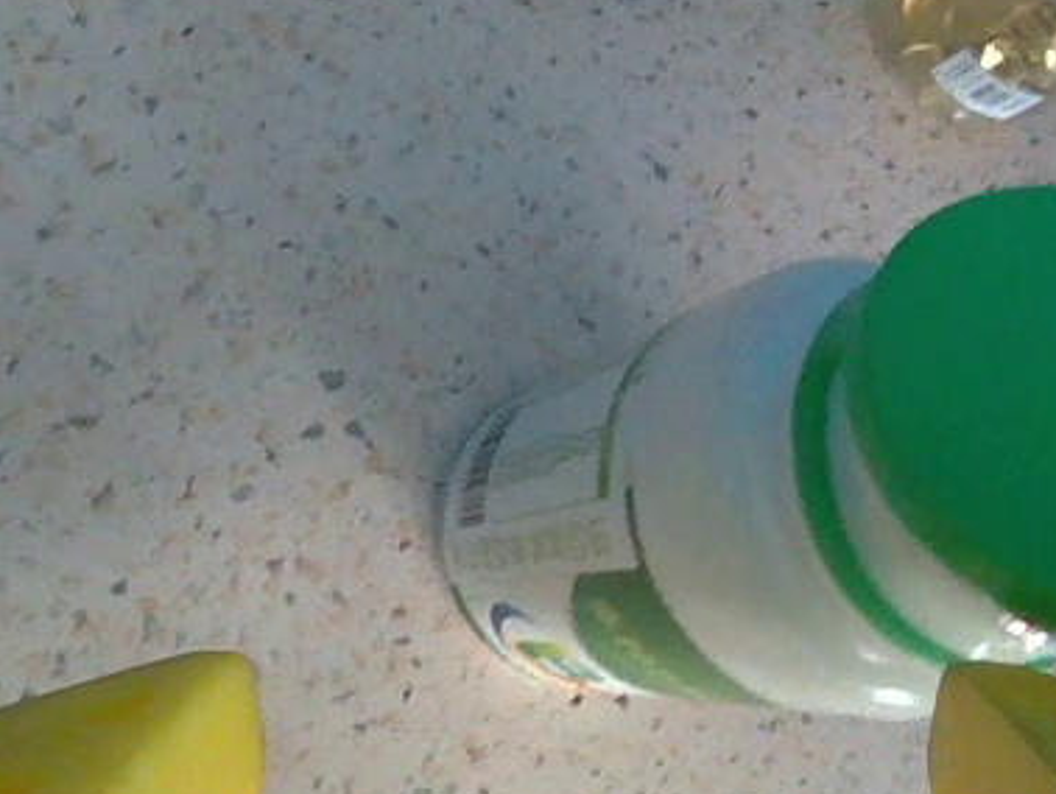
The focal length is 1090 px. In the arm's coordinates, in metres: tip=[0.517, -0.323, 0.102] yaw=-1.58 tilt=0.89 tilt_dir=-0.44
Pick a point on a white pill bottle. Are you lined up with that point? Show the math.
White pill bottle: at (691, 543)
Spot straight below the gripper: (339, 695)
Error right in the picture ~ 0.016 m
Error up in the picture ~ 0.016 m
Picture right, in the arm's axes = (cos(yaw), sin(yaw)) = (cos(-1.58), sin(-1.58)) = (-0.009, -1.000)
Picture up, in the arm's axes = (-sin(yaw), cos(yaw)) = (1.000, -0.009)
Move = error right * picture right + error up * picture up = 0.016 * (-0.009, -1.000) + 0.016 * (1.000, -0.009) = (0.016, -0.016) m
Goal = tip + move = (0.517, -0.323) + (0.016, -0.016) = (0.533, -0.339) m
Distance to move = sqrt(0.016**2 + (-0.016)**2) = 0.023 m
Lined up (within 0.02 m)? 0.023 >= 0.02, so no
